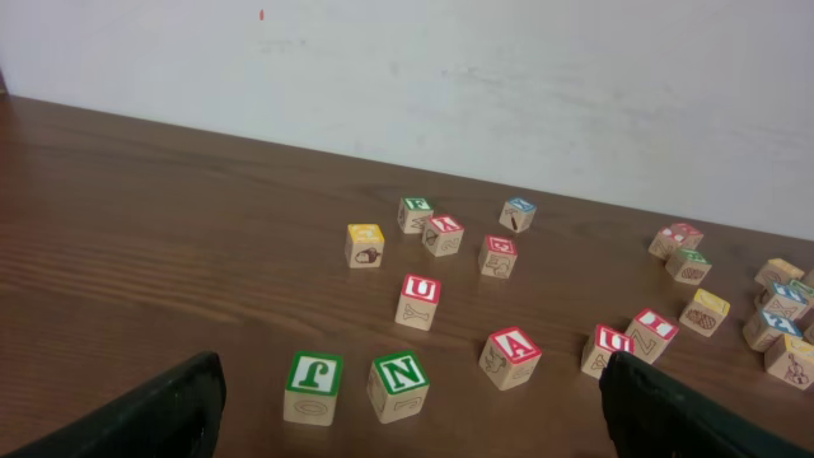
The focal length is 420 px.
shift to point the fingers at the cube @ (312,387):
5.6 cm left / 11.6 cm down
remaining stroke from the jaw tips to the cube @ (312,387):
10.4 cm
